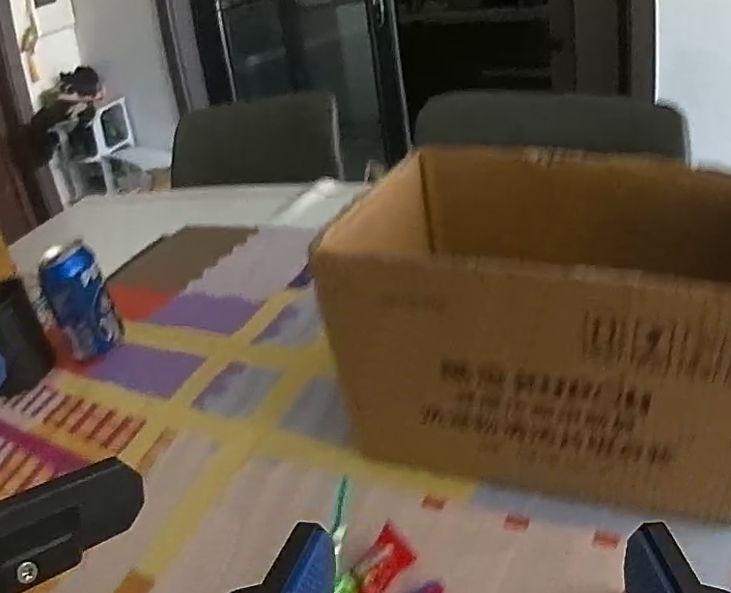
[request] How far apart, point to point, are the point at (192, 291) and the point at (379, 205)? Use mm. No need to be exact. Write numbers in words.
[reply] three hundred fifty-four millimetres
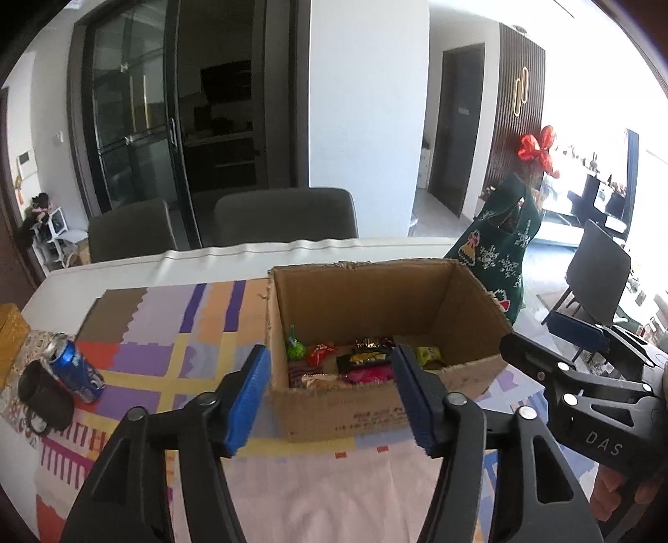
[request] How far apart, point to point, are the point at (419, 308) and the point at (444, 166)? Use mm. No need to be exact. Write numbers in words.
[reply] three thousand five hundred eighty-five millimetres
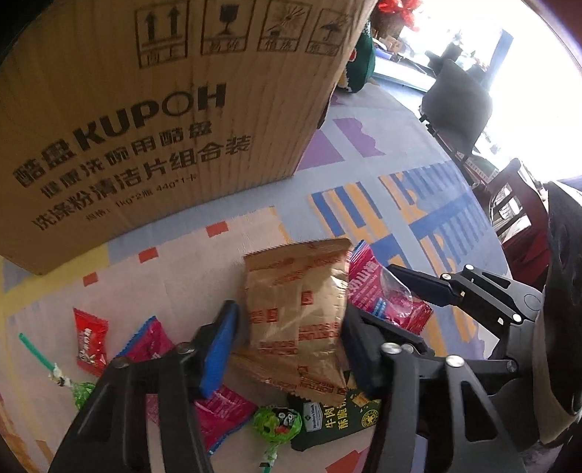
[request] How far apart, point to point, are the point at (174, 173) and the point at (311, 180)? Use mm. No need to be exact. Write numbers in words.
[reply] one hundred eleven millimetres
